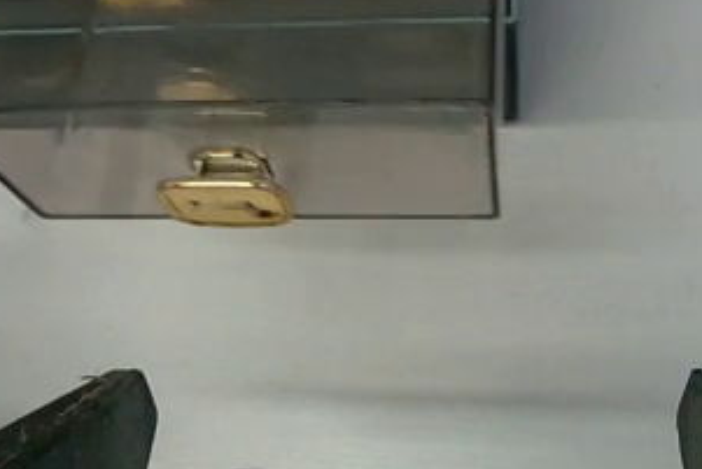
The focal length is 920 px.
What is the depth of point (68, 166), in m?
0.276
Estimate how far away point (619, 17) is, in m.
0.523
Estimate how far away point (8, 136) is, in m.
0.264
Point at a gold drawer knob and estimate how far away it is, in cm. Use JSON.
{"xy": [234, 190], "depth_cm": 26.3}
